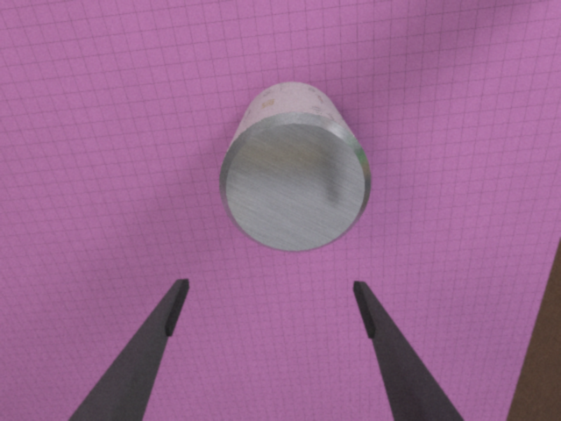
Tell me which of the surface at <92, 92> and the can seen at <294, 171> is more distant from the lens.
the surface at <92, 92>

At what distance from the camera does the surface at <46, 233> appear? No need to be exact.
roughly 31 centimetres

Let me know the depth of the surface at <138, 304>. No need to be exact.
roughly 34 centimetres

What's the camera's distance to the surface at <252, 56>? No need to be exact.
roughly 24 centimetres

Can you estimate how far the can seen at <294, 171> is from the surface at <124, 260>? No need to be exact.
roughly 23 centimetres

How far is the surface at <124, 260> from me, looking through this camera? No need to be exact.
roughly 32 centimetres

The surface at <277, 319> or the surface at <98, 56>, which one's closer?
the surface at <98, 56>

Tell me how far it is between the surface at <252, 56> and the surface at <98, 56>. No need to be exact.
roughly 11 centimetres

